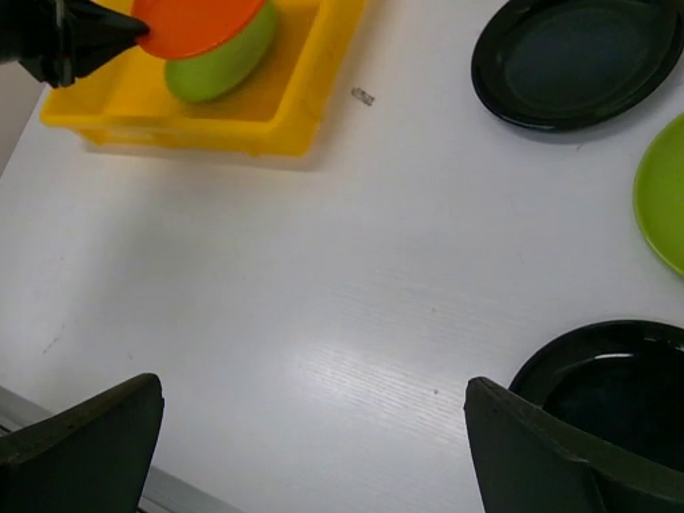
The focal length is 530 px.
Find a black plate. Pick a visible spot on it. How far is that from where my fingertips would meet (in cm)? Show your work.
Where the fingertips would meet: at (310, 388), depth ≈ 14.9 cm
Black plate: at (557, 64), depth ≈ 41.2 cm
Ahead = object depth − fingertip depth = 41.2 − 14.9 = 26.3 cm
Right of the fingertips ≈ 18.3 cm
Down from the fingertips ≈ -22.0 cm
Total distance = √(ahead² + right² + down²) = √(26.3² + 18.3² + (-22.0)²) = 38.9 cm
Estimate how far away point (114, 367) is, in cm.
52.8
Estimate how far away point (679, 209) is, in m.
0.344
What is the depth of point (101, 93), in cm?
67.1
